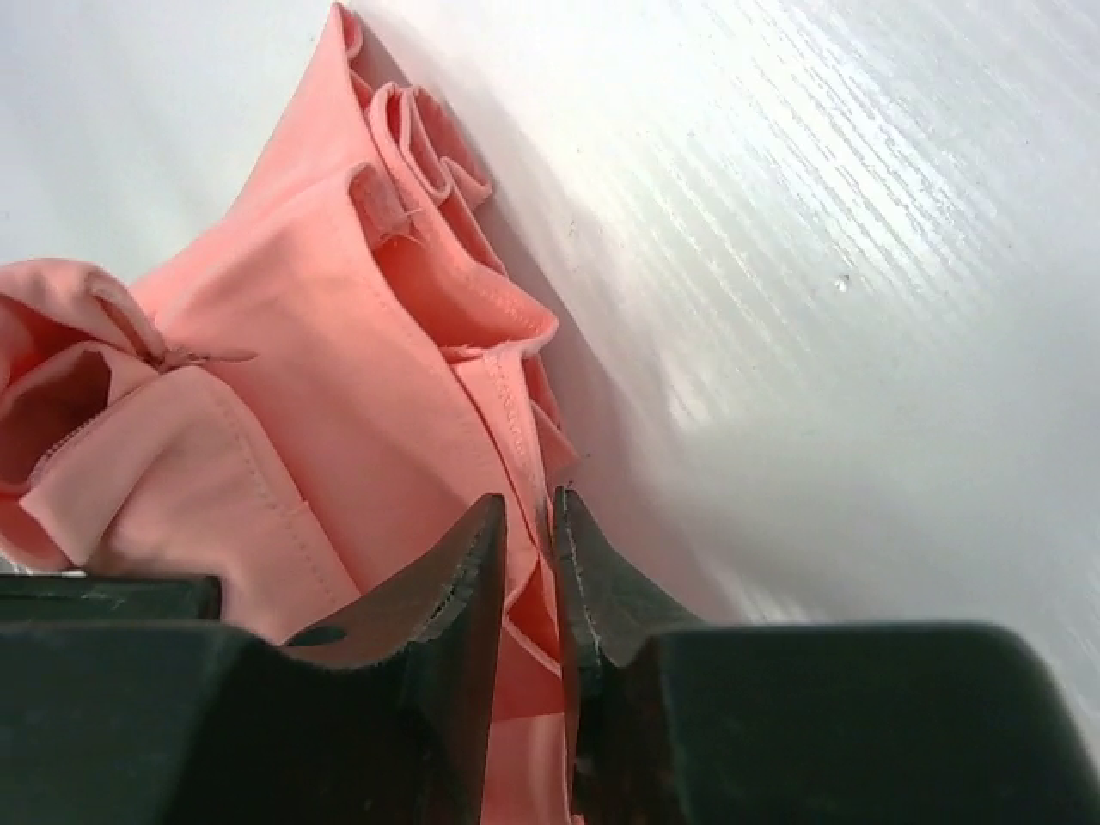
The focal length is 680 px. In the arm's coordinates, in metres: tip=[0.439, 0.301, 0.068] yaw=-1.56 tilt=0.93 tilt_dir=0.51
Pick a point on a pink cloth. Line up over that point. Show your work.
Pink cloth: pixel (277, 420)
Going straight down, the gripper lands at: (529, 505)
Error right in the image ≈ -0.060 m
Error up in the image ≈ 0.018 m
Image right, in the arm's axes = (cos(yaw), sin(yaw)) = (cos(-1.56), sin(-1.56)) = (0.011, -1.000)
Image up, in the arm's axes = (-sin(yaw), cos(yaw)) = (1.000, 0.011)
Move = error right × image right + error up × image up = -0.060 × (0.011, -1.000) + 0.018 × (1.000, 0.011) = (0.017, 0.060) m
Target = tip + move = (0.439, 0.301) + (0.017, 0.060) = (0.456, 0.361) m
Length of the move = √(0.017² + 0.060²) = 0.062 m
Lined up to begin with (within 0.02 m)? 0.062 ≥ 0.02, so no
